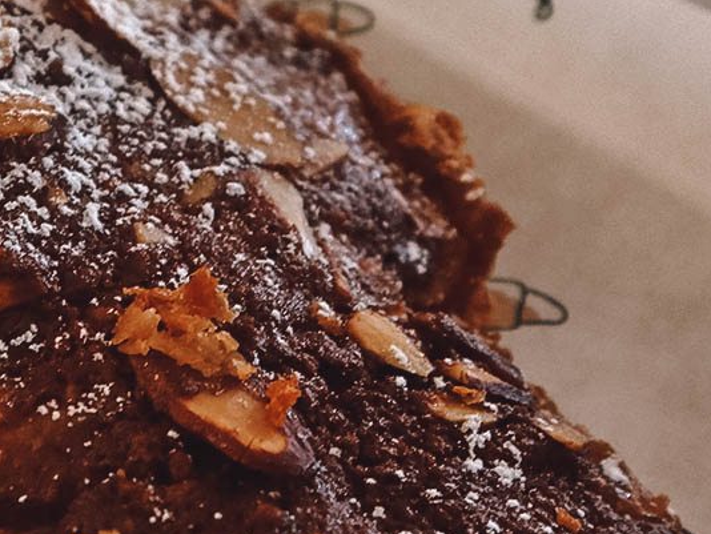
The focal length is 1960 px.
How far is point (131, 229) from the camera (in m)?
0.197
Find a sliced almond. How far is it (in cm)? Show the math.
Location: (228, 107)
Edge pixels: (159, 56), (302, 164)
Size in pixels = √((302 - 159)² + (164 - 56)²) = 179 px
Actual size ≈ 2.0 cm
Depth = focal length · actual size / size in pixels = 1960 · 2.0 / 179 = 21.9 cm
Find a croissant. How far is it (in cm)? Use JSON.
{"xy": [39, 416], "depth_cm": 18.2}
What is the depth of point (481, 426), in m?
0.195
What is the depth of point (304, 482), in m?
0.182
